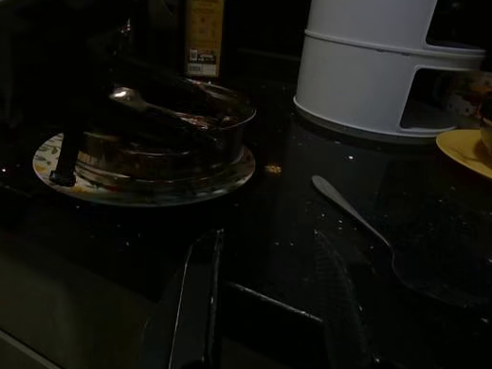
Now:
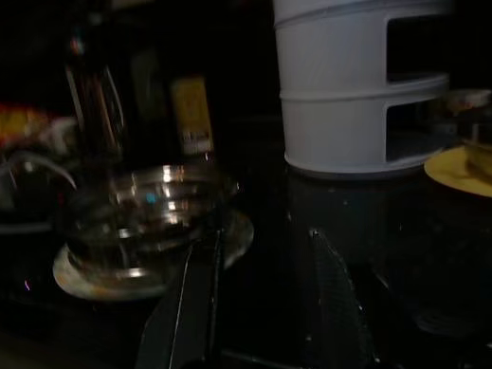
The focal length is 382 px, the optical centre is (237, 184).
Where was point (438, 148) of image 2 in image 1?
[449, 126]
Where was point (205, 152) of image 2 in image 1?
[209, 76]
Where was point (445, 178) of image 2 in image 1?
[454, 155]
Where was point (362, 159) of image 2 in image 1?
[375, 118]
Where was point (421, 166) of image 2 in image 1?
[433, 138]
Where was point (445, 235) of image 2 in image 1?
[448, 209]
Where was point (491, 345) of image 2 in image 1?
[485, 320]
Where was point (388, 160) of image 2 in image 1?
[401, 125]
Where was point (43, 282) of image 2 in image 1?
[21, 167]
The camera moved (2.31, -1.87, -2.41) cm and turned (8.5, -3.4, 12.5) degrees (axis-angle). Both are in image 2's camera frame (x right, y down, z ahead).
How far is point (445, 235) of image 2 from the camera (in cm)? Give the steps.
Match in image 1: (448, 209)
Lens distortion: small
With the camera's turn undone = (448, 209) rotated by (-8.5, 3.4, -12.5) degrees = (488, 217)
Parallax in x = 488 - 445 = 43 px
Pixels from centre = 488 - 237 = 251 px
Depth = (focal length × move right - pixels from centre × move ahead) / parallax = (382 × 2.31 - 251 × (-2.41)) / 43 = (882.42 - (-604.91)) / 43 = 1487.33 / 43 = 34.6 cm
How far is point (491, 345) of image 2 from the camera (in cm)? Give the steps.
Match in image 1: (485, 320)
Lens distortion: small
With the camera's turn undone = (485, 320) rotated by (-8.5, 3.4, -12.5) degrees = (567, 328)
Parallax in x = 567 - 491 = 76 px
Pixels from centre = 567 - 237 = 330 px
Depth = (focal length × move right - pixels from centre × move ahead) / parallax = (382 × 2.31 - 330 × (-2.41)) / 76 = (882.42 - (-795.3)) / 76 = 1677.72 / 76 = 22.1 cm
